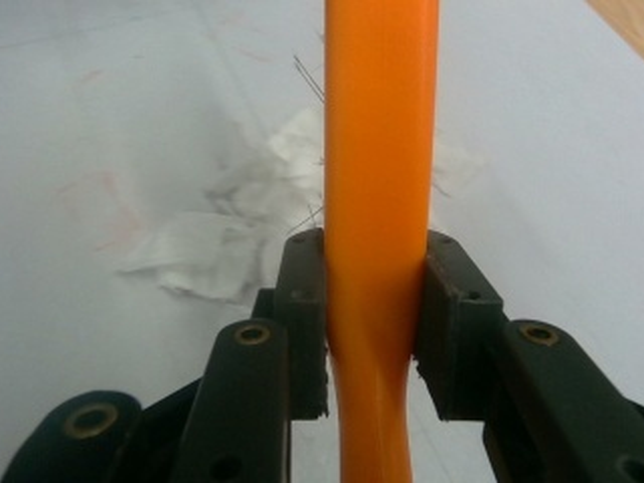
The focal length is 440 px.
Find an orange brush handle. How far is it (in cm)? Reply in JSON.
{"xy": [381, 31], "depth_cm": 8.0}
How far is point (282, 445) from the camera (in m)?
0.050
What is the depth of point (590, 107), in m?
0.308
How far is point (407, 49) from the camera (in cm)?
8.1
